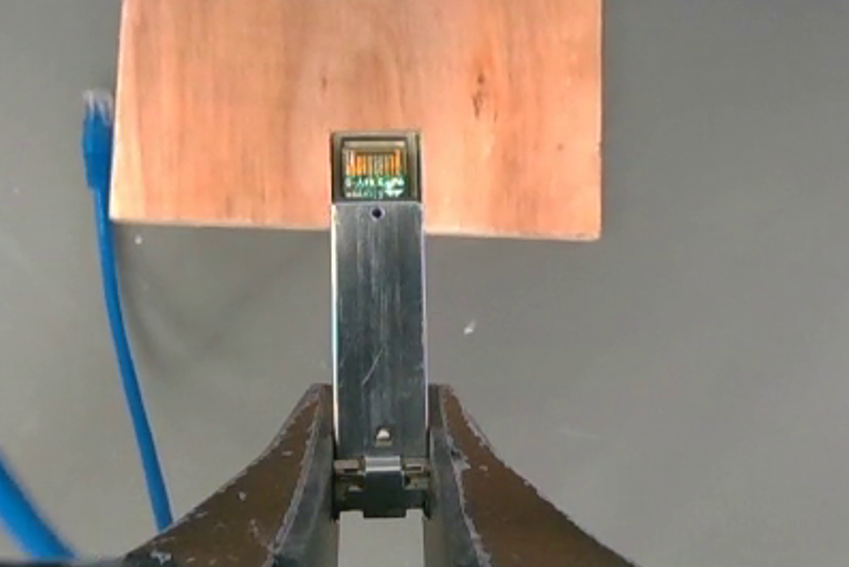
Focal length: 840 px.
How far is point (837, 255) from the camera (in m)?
0.413
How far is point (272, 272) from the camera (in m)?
0.383
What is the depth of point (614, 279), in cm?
40.0
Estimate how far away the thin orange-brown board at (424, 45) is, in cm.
38.7
